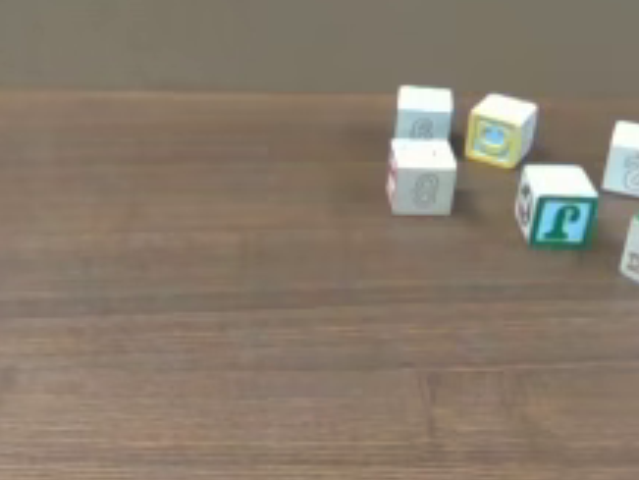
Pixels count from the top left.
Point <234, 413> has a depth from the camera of 0.358m.
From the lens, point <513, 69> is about 0.629m away.
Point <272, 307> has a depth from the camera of 0.416m.
